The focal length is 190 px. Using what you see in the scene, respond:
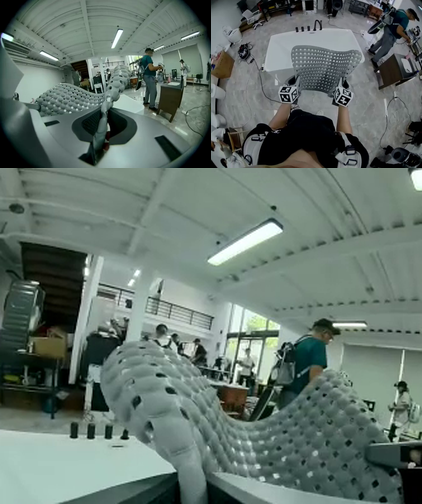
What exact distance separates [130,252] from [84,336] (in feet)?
5.903

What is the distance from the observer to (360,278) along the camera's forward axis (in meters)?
2.655

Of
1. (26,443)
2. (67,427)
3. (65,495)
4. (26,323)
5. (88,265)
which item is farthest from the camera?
(88,265)

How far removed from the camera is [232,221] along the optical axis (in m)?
2.329

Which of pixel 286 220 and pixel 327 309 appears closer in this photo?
pixel 286 220

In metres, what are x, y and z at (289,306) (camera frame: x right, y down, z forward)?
(1.829, -0.735, 4.467)

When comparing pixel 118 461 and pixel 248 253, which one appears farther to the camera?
pixel 248 253

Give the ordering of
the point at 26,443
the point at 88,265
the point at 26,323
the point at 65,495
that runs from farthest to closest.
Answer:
1. the point at 88,265
2. the point at 26,323
3. the point at 26,443
4. the point at 65,495

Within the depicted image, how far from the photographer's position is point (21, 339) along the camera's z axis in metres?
2.345

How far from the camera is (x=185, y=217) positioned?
239.0 centimetres

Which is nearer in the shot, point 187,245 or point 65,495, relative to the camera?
point 65,495

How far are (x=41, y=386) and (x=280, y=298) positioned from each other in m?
4.797

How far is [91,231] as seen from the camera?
274.9 cm

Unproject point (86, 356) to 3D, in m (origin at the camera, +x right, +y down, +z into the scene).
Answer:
(-2.155, 0.288, 2.956)

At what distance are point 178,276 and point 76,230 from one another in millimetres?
1903

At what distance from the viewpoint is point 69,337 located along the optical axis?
311.1 cm

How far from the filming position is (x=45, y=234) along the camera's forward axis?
7.899 ft

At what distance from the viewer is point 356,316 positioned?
3.448m

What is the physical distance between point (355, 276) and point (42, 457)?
3.905m

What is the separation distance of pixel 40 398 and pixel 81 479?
293.9 cm

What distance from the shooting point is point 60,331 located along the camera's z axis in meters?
2.729

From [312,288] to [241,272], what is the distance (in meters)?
1.341

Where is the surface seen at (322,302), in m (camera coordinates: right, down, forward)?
(2.300, -0.764, 3.818)
